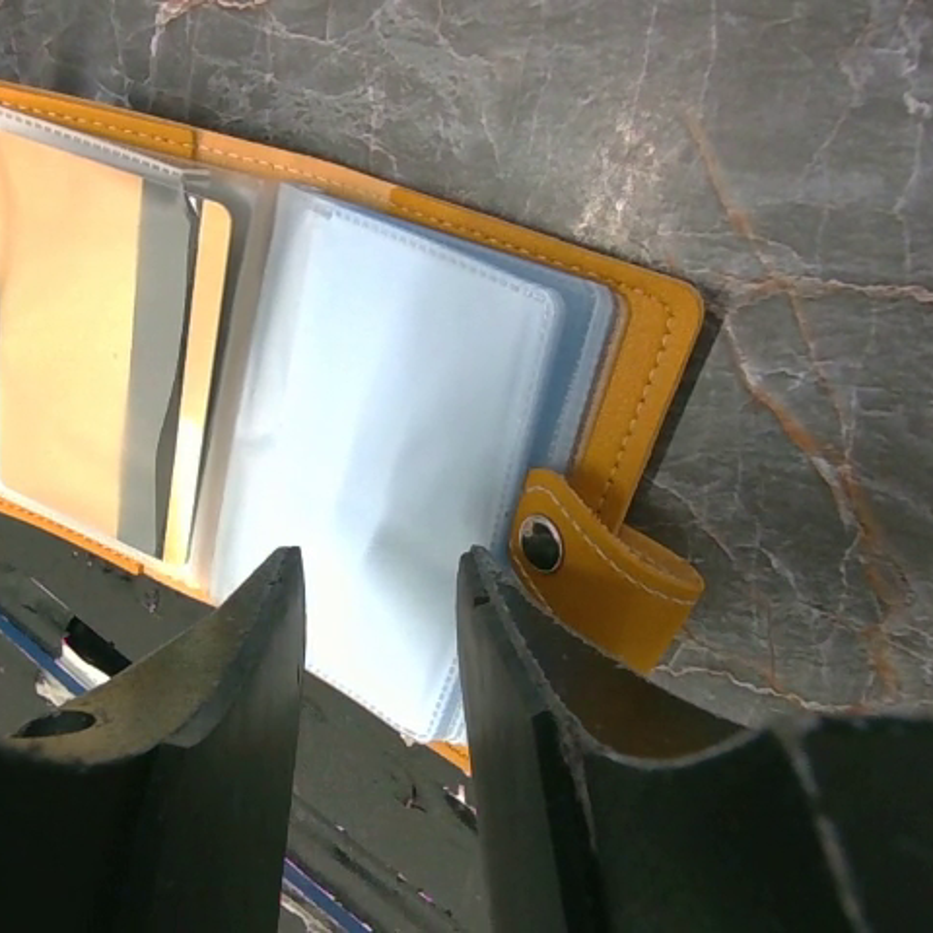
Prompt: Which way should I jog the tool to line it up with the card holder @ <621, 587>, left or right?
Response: Right

